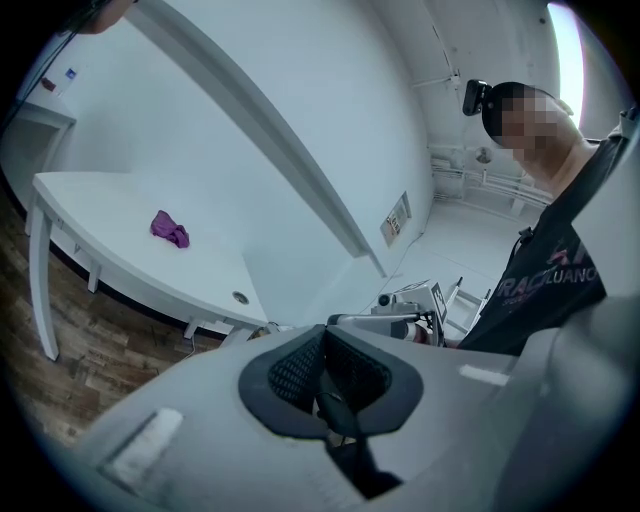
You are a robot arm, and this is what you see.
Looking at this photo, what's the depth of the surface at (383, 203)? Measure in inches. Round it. In this image, the depth of the surface at (383, 203) is roughly 51 in.
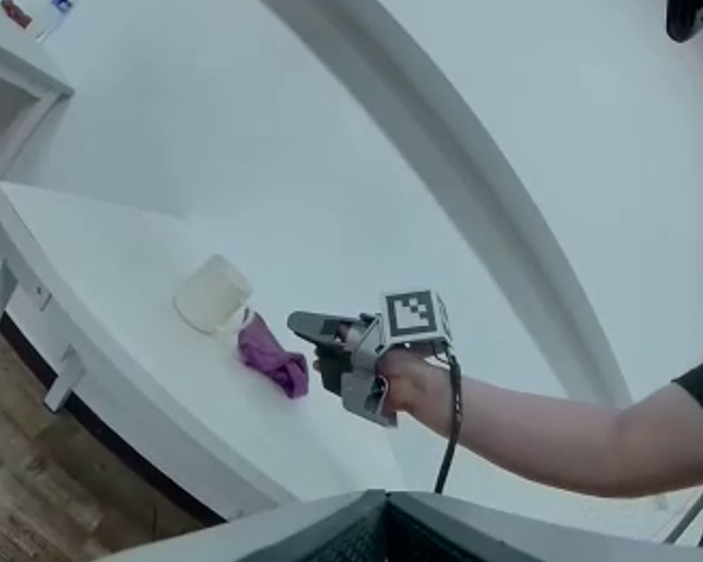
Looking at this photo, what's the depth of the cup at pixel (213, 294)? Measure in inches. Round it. In this image, the depth of the cup at pixel (213, 294) is roughly 17 in.
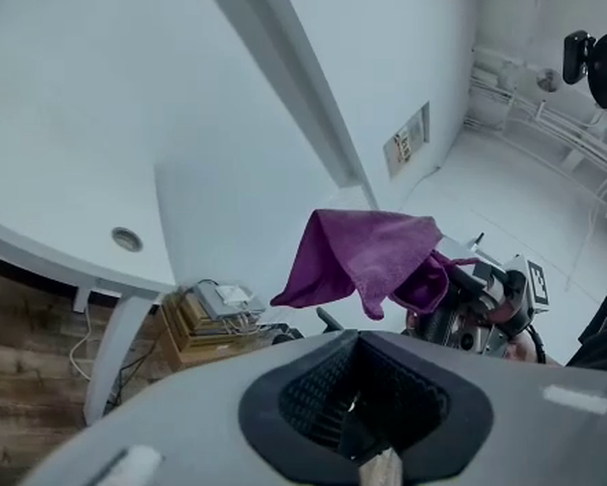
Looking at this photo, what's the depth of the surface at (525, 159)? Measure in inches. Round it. In this image, the depth of the surface at (525, 159) is roughly 51 in.
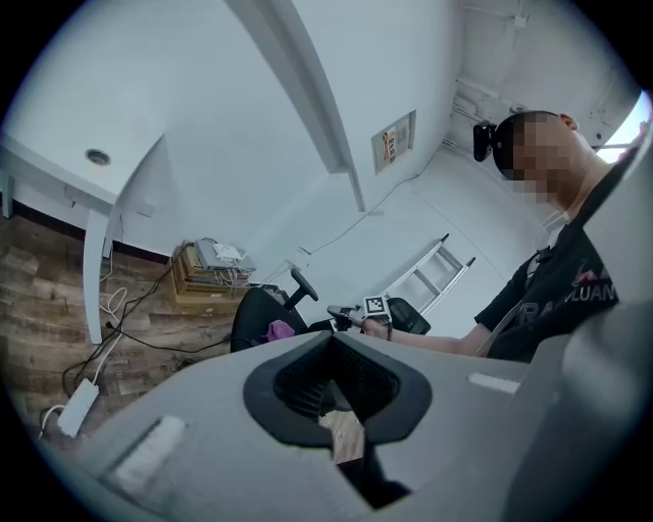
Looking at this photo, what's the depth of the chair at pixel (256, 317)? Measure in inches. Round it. In this image, the depth of the chair at pixel (256, 317) is roughly 22 in.
